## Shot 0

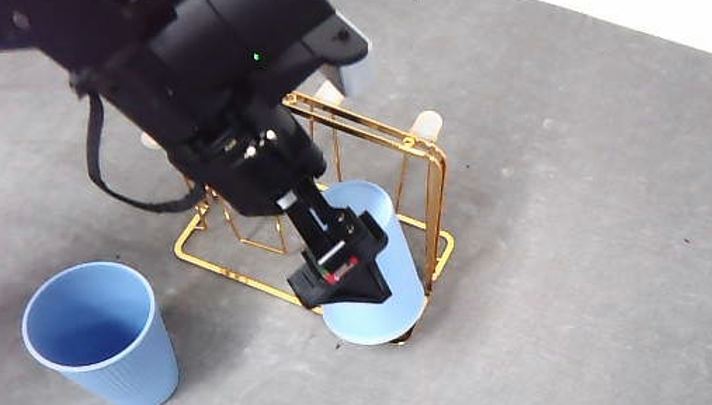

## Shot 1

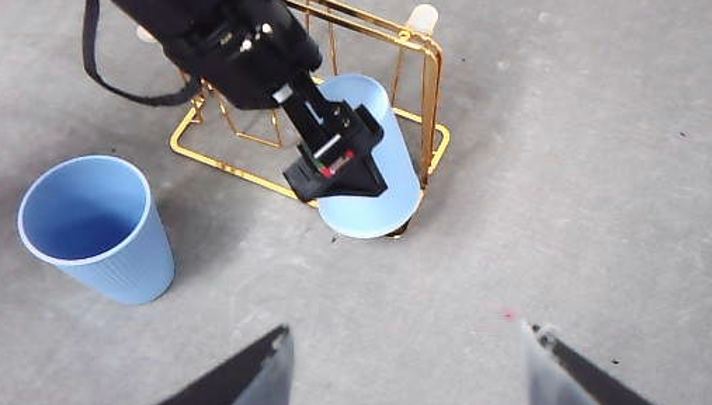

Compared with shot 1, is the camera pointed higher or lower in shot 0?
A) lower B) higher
B

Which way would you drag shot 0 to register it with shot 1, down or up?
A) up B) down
A

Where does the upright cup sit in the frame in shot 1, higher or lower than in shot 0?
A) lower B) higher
B

